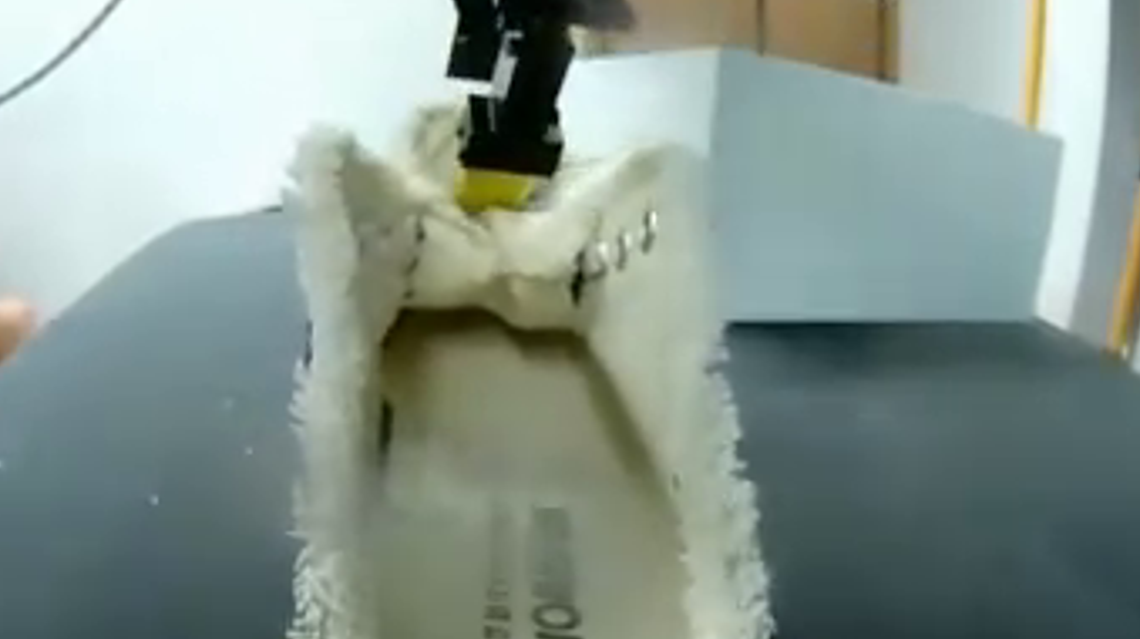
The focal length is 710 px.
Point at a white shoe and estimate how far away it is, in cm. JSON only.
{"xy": [529, 576], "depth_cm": 13.3}
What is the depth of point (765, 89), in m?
0.32
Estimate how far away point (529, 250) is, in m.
0.18
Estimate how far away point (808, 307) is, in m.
0.38
